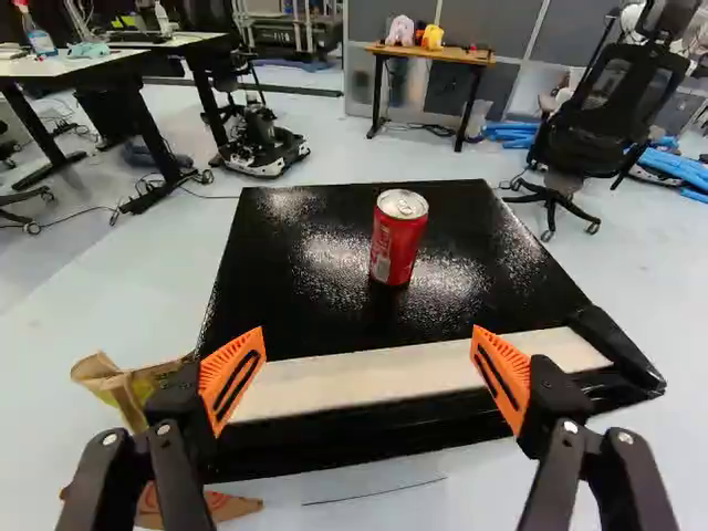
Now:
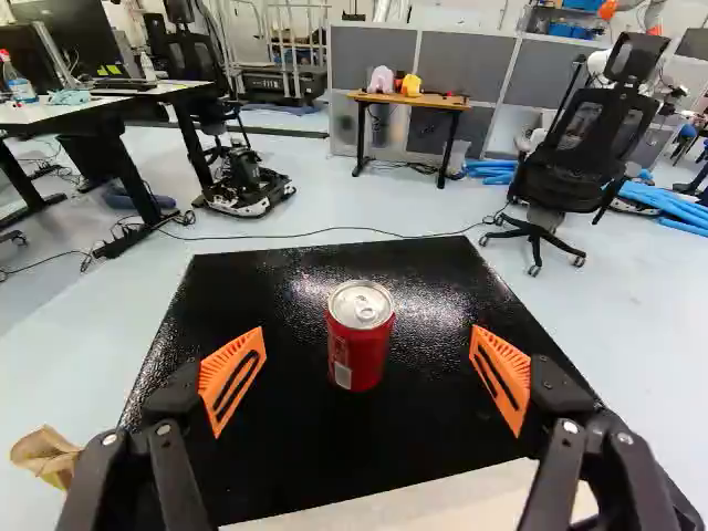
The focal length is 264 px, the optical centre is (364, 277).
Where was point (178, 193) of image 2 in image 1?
[195, 152]
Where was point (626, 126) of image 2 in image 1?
[654, 87]
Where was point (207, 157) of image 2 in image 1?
[222, 115]
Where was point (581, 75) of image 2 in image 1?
[613, 31]
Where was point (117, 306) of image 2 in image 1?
[147, 258]
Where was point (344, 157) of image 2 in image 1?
[358, 118]
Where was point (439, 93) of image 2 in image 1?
[462, 47]
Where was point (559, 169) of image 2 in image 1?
[581, 131]
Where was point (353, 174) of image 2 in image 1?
[368, 135]
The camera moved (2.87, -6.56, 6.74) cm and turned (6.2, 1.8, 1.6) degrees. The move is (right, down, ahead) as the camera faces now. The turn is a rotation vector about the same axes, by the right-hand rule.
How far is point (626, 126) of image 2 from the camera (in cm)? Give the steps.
In image 1: (654, 87)
Lens distortion: too large to triangulate
Depth ~ 122.0 cm
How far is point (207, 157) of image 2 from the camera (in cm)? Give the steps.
In image 1: (222, 115)
Lens distortion: small
Without the rotation = (222, 115) rotated by (-6.2, -1.8, -1.6) degrees = (216, 154)
Parallax in x = 216 - 207 = 9 px, too small to triangulate
Depth ~ 264.8 cm
